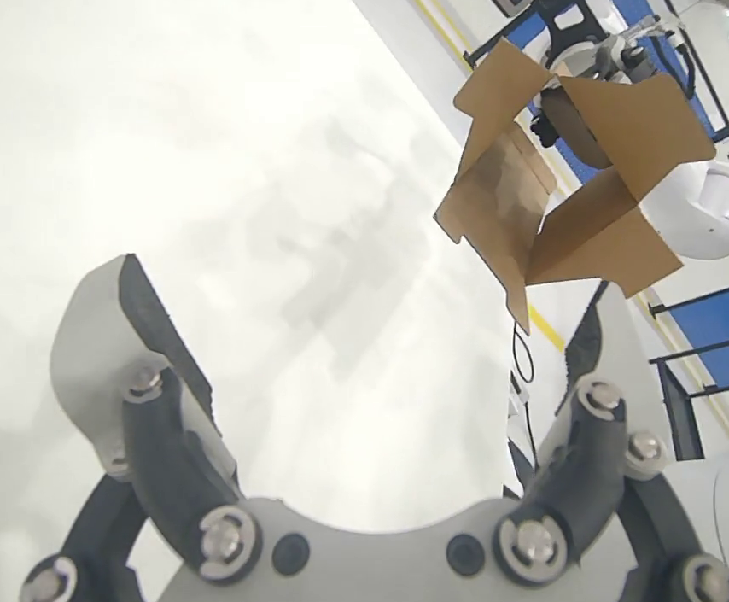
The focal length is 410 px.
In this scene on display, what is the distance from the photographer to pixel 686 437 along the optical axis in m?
1.633

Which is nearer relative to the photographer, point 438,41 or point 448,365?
point 448,365

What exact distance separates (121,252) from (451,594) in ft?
0.831

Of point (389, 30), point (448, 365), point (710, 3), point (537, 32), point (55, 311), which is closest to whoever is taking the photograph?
point (55, 311)

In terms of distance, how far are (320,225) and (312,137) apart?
3.97 inches

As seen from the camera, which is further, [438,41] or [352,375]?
[438,41]

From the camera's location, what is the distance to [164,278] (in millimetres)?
257

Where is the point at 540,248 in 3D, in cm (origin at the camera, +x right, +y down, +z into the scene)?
(11.4, -3.3, 25.7)

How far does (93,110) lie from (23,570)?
251mm

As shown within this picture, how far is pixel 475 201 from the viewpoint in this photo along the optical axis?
0.237m

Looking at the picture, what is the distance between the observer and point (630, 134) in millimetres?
164

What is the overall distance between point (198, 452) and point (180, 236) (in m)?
0.230

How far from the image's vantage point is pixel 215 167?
30.8 cm

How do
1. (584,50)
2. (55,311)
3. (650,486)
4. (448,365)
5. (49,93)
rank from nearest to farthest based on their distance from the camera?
(650,486), (55,311), (49,93), (584,50), (448,365)

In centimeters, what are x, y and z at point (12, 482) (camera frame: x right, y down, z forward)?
(-15.3, 7.9, 18.1)

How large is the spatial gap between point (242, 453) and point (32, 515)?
0.104 metres

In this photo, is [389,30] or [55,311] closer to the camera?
[55,311]

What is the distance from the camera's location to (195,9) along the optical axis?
340mm

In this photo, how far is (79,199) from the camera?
23.5cm

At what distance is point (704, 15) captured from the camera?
174.19 inches

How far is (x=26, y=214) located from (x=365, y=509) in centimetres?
28.3

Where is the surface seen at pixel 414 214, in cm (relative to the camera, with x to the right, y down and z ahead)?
(6.0, -10.4, 48.7)

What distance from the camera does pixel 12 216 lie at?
20.9cm
